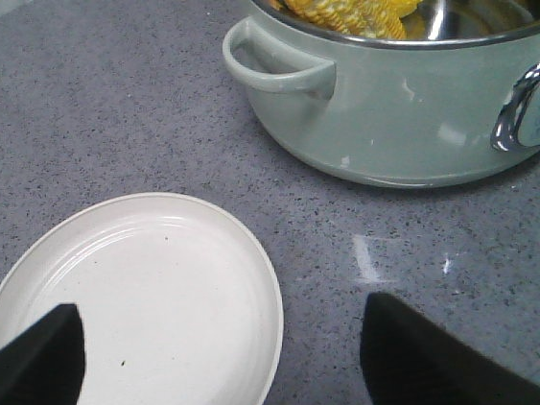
left/right distance from the fingertips to the white plate @ x=148, y=289
No need to be exact. Reply in plain English.
Answer:
I'd say 5cm left.
How far must the jaws travel forward to reach the level of the white plate @ x=148, y=289? No need to be exact. Reply in plain English.
Answer:
Estimated 18cm.
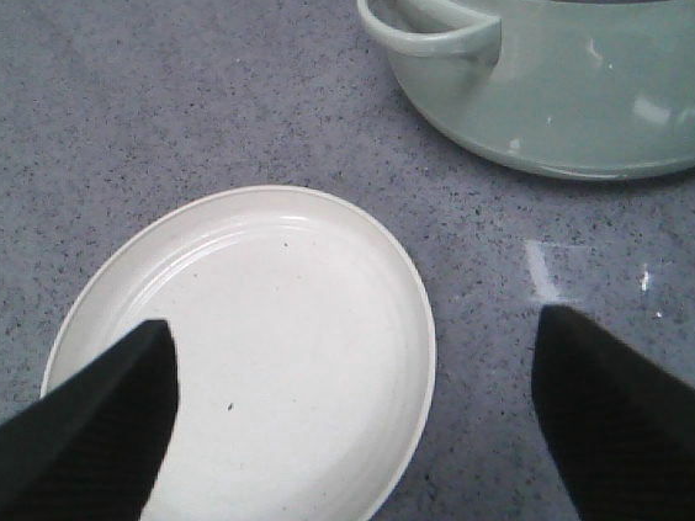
left/right distance from the fingertips to the white plate @ x=284, y=336
No need to be exact. Reply in plain English.
Answer:
I'd say 3cm left.
How far must the jaws travel forward to reach the level of the white plate @ x=284, y=336? No need to be exact. Reply in plain English.
Answer:
Estimated 17cm.
